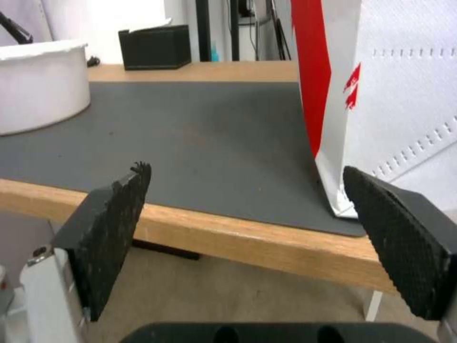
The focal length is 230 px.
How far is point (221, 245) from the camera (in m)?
0.223
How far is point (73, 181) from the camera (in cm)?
29.2
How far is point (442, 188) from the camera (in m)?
0.198
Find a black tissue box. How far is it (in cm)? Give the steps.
Location: (157, 48)
Edge pixels: (122, 51), (190, 45)
Apparent span = √((190 − 122)² + (51 − 45)²) = 68 px
Real span ≈ 23.1 cm
Distance = focal length × real span ÷ apparent span = 230 × 23.1 ÷ 68 = 78.1 cm
